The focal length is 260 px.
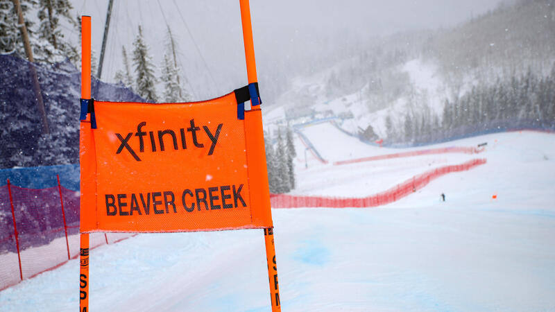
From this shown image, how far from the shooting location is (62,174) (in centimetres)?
1038

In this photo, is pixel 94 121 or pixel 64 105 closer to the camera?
pixel 94 121

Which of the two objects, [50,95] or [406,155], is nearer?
[50,95]

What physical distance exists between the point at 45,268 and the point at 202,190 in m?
8.64

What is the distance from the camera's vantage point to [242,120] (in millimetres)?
2285

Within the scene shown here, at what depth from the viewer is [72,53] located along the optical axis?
20609mm

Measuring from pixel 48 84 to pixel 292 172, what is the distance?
4123 centimetres

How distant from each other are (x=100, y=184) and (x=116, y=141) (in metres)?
0.45

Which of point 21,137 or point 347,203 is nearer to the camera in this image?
point 21,137

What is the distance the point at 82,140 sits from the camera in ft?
7.86

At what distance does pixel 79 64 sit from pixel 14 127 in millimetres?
12646

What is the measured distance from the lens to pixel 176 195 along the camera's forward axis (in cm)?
236

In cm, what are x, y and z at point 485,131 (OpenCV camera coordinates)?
(5361, -633, 6612)

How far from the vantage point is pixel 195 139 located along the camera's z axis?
2334 mm

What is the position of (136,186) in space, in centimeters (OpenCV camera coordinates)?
(-132, 28, 240)

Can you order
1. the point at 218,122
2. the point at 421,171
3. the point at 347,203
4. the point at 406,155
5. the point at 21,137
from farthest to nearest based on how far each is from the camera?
the point at 406,155, the point at 421,171, the point at 347,203, the point at 21,137, the point at 218,122

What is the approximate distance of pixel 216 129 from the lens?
7.61 ft

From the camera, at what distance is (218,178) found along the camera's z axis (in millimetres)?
2334

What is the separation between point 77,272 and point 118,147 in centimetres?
714

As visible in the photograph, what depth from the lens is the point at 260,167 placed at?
231 centimetres

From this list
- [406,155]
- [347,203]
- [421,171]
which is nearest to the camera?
[347,203]

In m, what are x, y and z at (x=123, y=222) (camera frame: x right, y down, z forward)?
(-1.46, 0.63, 2.43)

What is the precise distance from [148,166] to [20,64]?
39.9ft
